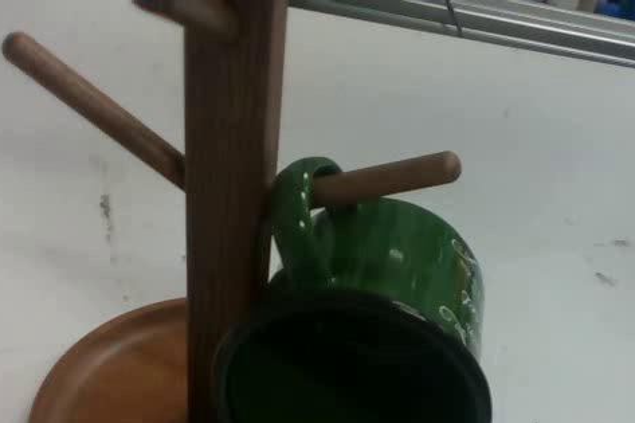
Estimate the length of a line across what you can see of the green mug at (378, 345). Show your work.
Actual size ~ 7.2 cm
Edges: (259, 306), (486, 382)
Size in the image = sqrt((486 - 259)**2 + (382 - 306)**2) = 239 px
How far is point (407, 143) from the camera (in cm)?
54.7
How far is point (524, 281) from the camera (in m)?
0.470
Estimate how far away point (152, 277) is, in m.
0.419
